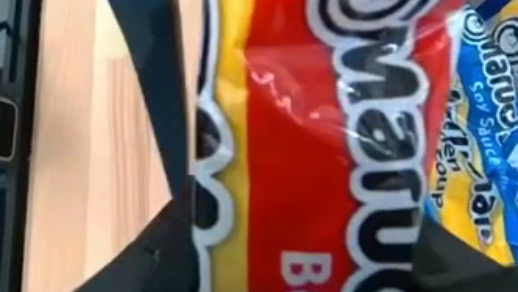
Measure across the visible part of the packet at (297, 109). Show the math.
True span ≈ 2.9 cm
Opposite edges: (198, 93), (437, 133)
Span in pixels = √((437 − 198)² + (133 − 93)²) = 242 px
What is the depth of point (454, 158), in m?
0.201
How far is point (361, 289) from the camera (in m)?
0.062
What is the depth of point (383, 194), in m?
0.060
